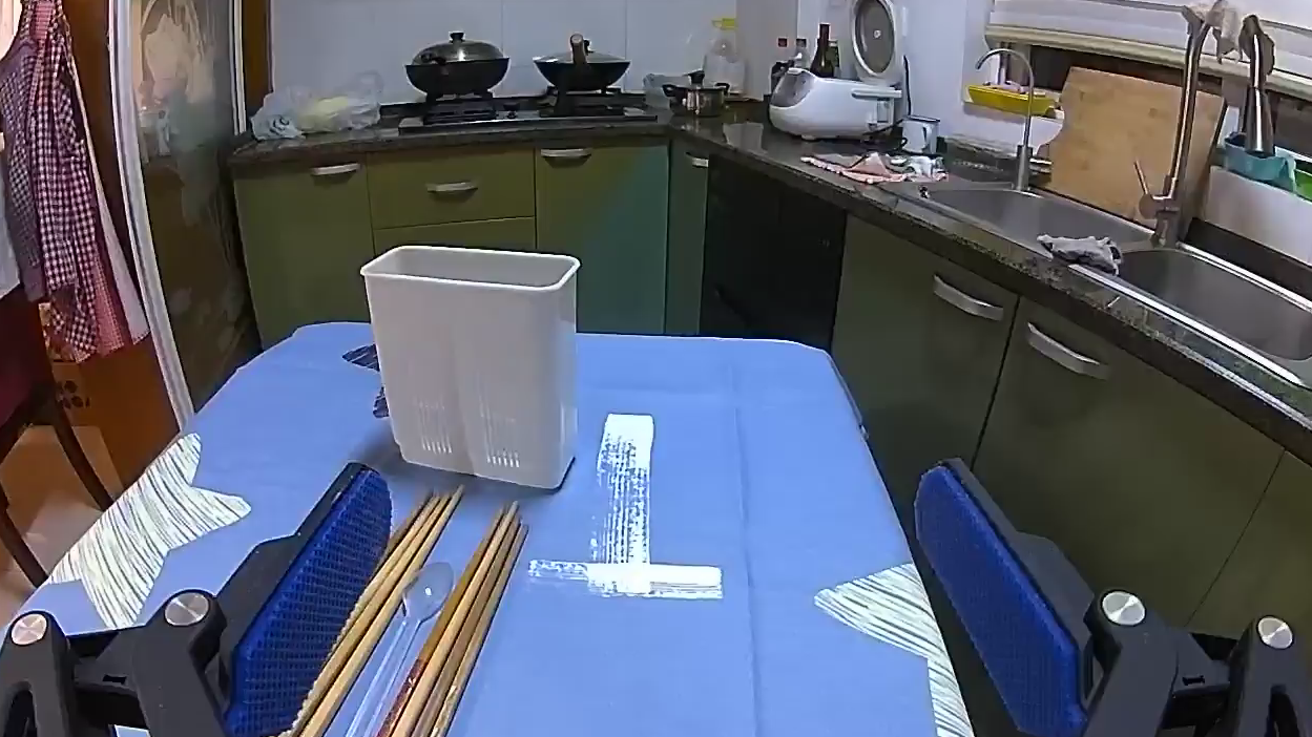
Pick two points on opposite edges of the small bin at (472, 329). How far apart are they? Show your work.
True span ≈ 16.3 cm
Edge pixels: (467, 473), (470, 249)
Apparent span = √((470 − 467)² + (473 − 249)²) = 224 px
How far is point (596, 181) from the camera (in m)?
1.840
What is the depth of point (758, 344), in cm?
67.2
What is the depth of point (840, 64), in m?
1.845
